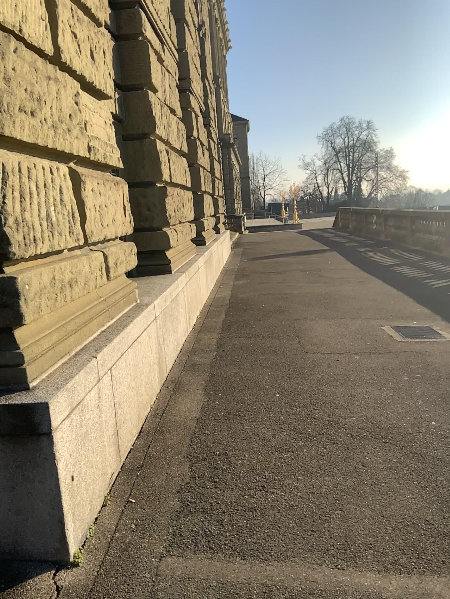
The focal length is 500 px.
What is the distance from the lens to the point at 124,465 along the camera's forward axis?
2924 millimetres

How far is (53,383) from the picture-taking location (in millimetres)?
2230

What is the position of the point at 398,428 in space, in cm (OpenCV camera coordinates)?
(112, 87, 321)

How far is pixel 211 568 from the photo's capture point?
6.68ft

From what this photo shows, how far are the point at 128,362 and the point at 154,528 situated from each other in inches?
41.8

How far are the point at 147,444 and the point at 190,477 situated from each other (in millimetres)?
490

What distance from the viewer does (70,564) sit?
2.08 meters

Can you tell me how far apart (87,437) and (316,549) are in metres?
1.14

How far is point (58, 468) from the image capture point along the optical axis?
2.05 m

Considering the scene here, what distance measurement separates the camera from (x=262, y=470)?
279 centimetres

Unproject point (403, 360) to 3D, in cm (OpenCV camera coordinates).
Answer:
(162, 61, 453)

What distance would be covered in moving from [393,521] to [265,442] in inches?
38.6

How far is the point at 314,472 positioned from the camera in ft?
8.98

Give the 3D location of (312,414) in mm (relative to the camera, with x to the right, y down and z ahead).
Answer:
(614, 850, 3496)

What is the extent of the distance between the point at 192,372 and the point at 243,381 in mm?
559

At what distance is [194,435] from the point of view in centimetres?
326

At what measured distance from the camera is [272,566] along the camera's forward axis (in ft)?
6.72
